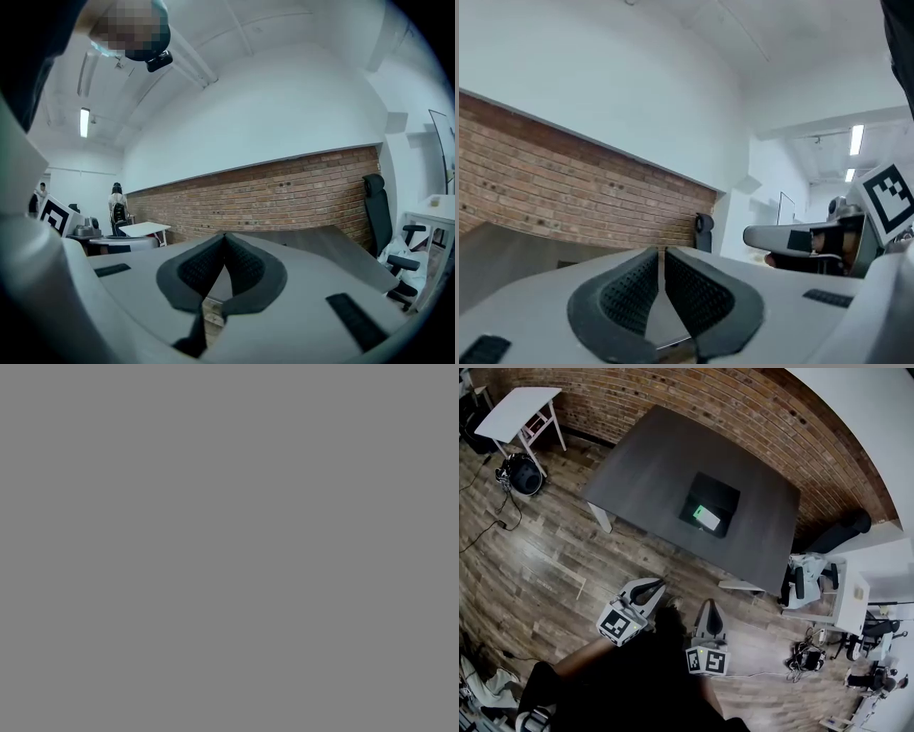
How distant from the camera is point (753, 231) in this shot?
18.2 cm

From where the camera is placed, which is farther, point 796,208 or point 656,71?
point 796,208

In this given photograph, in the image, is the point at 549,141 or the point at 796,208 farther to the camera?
the point at 796,208

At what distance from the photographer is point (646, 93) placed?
1014mm

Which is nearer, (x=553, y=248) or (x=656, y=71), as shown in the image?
(x=553, y=248)

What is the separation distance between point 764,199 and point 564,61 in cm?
264.2

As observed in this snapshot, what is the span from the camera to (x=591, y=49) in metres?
0.713

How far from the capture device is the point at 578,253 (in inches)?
28.04

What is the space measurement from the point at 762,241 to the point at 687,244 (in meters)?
1.402

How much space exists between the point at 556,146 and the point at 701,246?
126.0 centimetres

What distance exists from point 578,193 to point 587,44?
102.4 centimetres

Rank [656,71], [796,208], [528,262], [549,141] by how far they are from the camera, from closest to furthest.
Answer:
[528,262] → [549,141] → [656,71] → [796,208]

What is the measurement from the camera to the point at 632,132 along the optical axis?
95.5 cm

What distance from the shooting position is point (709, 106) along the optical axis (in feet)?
4.939

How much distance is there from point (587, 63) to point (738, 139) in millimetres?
1612

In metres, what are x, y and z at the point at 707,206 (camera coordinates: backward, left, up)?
(-1.667, -0.227, -0.264)

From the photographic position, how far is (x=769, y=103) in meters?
1.670

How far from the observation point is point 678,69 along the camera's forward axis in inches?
48.49

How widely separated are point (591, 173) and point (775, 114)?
189.0 centimetres

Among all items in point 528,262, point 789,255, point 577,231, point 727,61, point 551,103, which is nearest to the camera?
point 789,255

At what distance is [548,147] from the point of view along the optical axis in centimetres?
70.5

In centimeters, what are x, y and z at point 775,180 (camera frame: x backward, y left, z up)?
(-257.1, -151.9, 0.1)

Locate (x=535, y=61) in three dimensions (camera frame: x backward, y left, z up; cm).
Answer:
(-49.5, 84.4, 69.3)
